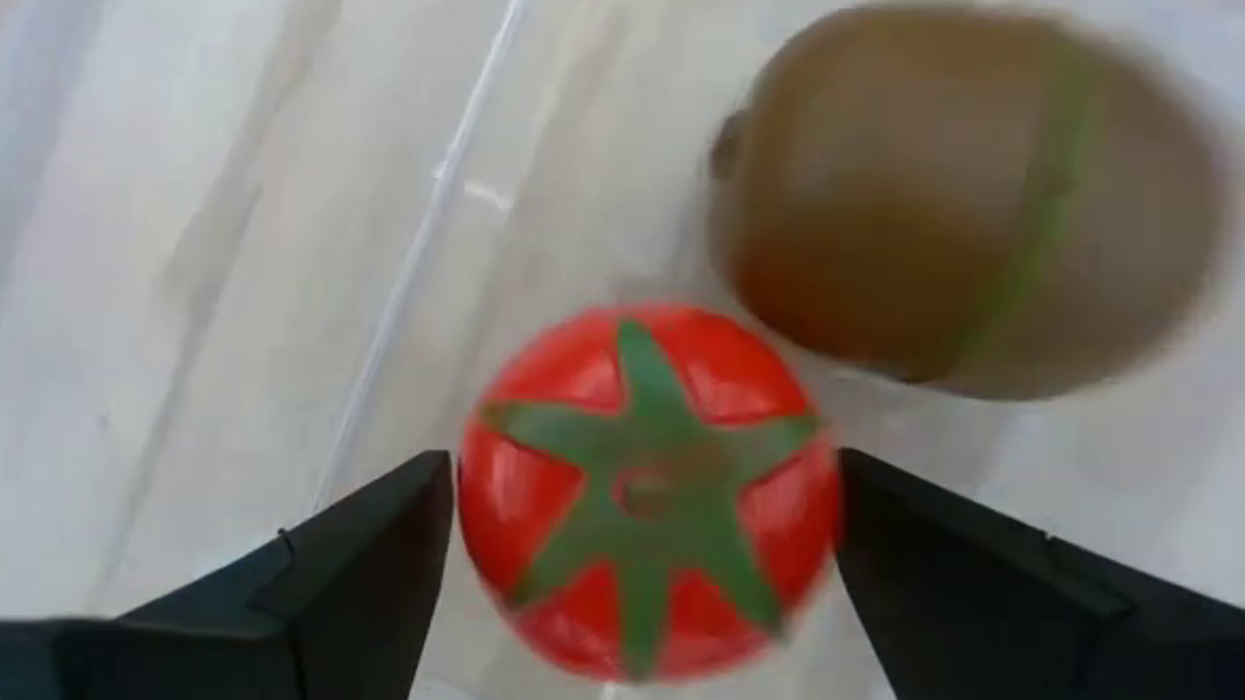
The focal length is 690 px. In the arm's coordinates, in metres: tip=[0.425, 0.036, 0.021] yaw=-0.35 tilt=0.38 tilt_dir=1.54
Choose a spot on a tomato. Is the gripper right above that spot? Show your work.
Tomato: pixel (647, 476)
Going straight down, the gripper lands at: (635, 474)
Gap right in the image ~ 0.003 m
Gap up in the image ~ 0.004 m
Image right, in the arm's axes = (cos(yaw), sin(yaw)) = (cos(-0.35), sin(-0.35)) = (0.939, -0.343)
Image up, in the arm's axes = (-sin(yaw), cos(yaw)) = (0.343, 0.939)
Move = gap right * image right + gap up * image up = 0.003 * (0.939, -0.343) + 0.004 * (0.343, 0.939) = (0.004, 0.003) m
Target = tip + move = (0.425, 0.036) + (0.004, 0.003) = (0.429, 0.039) m
Length of the move = sqrt(0.004**2 + 0.003**2) = 0.005 m
Lined up (within 0.02 m)? 0.005 < 0.02, so yes
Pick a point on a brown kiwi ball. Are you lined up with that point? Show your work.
Brown kiwi ball: pixel (874, 151)
Going straight down, the gripper lands at: (635, 474)
Gap right in the image ~ 0.028 m
Gap up in the image ~ 0.042 m
Image right, in the arm's axes = (cos(yaw), sin(yaw)) = (cos(-0.35), sin(-0.35)) = (0.939, -0.343)
Image up, in the arm's axes = (-sin(yaw), cos(yaw)) = (0.343, 0.939)
Move = gap right * image right + gap up * image up = 0.028 * (0.939, -0.343) + 0.042 * (0.343, 0.939) = (0.041, 0.030) m
Target = tip + move = (0.425, 0.036) + (0.041, 0.030) = (0.466, 0.066) m
Length of the move = sqrt(0.041**2 + 0.030**2) = 0.051 m
Lined up (within 0.02 m)? 0.051 >= 0.02, so no
